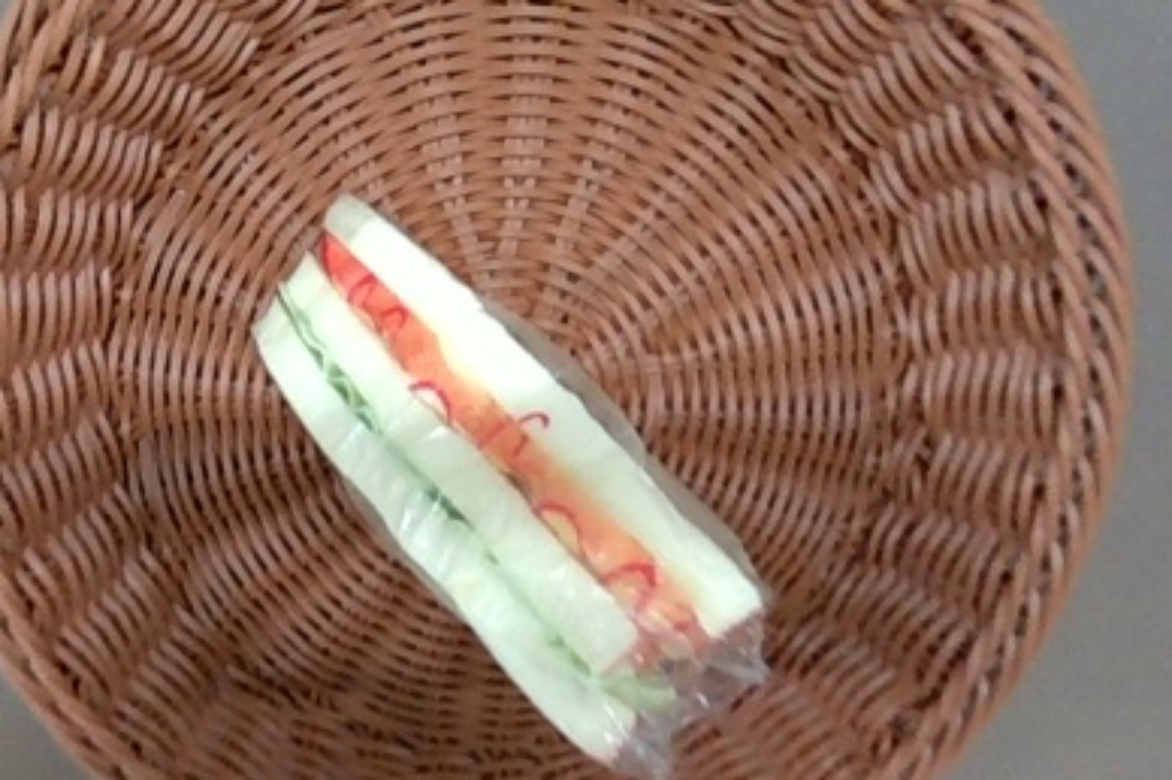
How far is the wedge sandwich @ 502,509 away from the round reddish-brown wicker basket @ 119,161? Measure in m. approximately 0.143 m
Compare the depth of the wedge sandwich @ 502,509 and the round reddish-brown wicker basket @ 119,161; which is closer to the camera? the wedge sandwich
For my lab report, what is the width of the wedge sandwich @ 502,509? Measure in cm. approximately 5.3 cm
